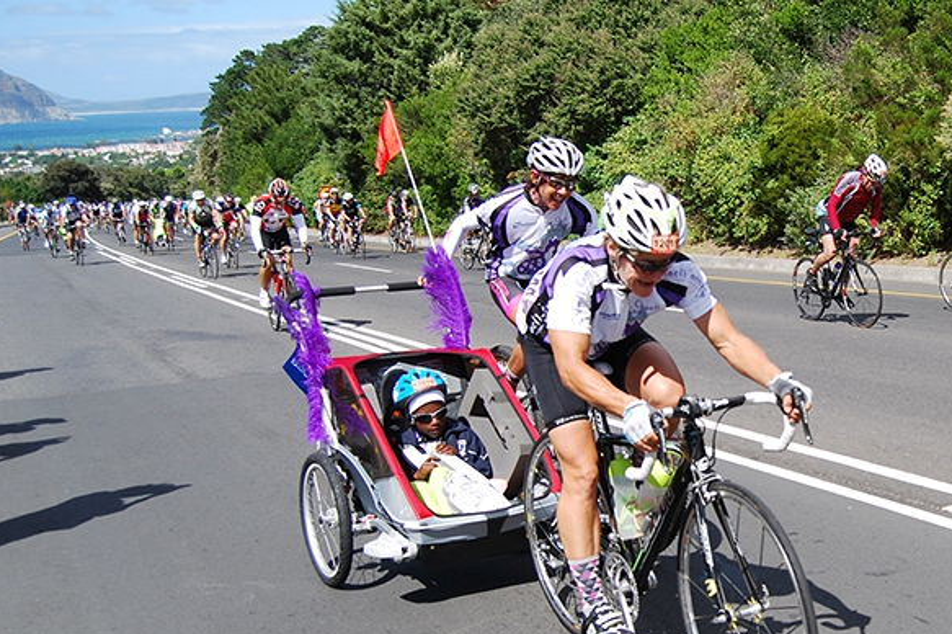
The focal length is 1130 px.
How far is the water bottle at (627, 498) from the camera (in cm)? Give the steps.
Endpoints: (616, 457), (634, 539)
Real size ≈ 32.4 cm
Size in pixels = sqrt((634 - 616)^2 + (539 - 457)^2) = 84 px
Distance = focal length * real size / size in pixels = 1130 * 32.4 / 84 = 435.9 cm
